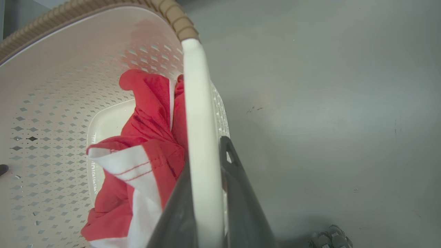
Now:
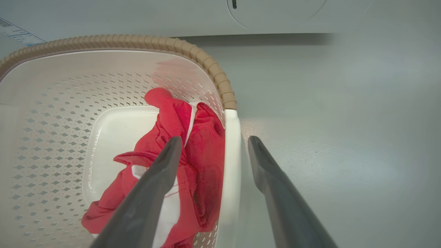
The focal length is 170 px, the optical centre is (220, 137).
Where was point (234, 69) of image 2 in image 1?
out of view
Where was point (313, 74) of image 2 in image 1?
out of view
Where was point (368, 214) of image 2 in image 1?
[353, 47]
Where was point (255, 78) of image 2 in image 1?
out of view
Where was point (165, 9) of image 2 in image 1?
out of view
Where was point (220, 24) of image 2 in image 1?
out of view
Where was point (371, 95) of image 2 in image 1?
out of view
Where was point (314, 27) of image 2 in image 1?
out of view
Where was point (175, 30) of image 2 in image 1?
out of view
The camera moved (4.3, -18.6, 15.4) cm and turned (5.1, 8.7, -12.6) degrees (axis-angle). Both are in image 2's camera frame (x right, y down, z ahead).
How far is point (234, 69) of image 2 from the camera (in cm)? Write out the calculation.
In image 1: out of view, so can't triangulate
Depth by eye ≈ 27.6 cm
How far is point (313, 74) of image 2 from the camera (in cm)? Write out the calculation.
In image 1: out of view, so can't triangulate
Depth by eye ≈ 25.1 cm
